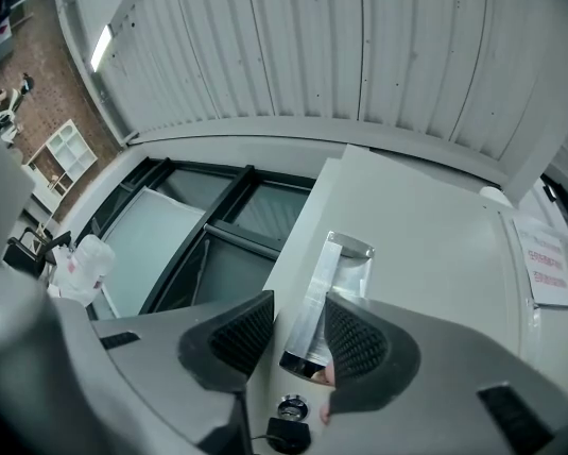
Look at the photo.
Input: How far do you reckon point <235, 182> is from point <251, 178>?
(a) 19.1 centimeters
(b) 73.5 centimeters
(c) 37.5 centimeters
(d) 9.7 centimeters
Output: (a)
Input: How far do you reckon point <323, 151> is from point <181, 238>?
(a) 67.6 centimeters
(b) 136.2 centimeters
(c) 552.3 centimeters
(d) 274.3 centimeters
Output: (b)
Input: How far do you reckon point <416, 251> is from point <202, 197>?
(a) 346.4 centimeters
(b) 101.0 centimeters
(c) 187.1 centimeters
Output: (c)
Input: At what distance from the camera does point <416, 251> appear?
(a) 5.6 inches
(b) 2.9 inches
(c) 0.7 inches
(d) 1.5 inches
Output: (a)
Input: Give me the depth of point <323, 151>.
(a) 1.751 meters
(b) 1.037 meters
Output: (b)
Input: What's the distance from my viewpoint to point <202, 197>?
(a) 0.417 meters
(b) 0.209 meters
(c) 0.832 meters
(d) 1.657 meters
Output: (d)
